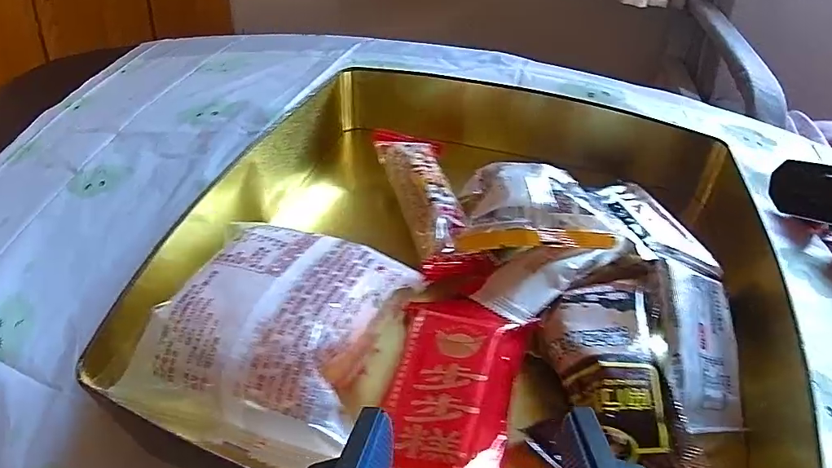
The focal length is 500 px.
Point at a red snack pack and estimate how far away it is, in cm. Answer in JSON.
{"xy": [447, 398], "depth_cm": 19.0}
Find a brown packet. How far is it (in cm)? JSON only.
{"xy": [597, 342], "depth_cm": 20.0}
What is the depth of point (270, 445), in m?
0.143
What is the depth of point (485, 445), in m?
0.180
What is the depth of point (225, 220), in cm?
23.7
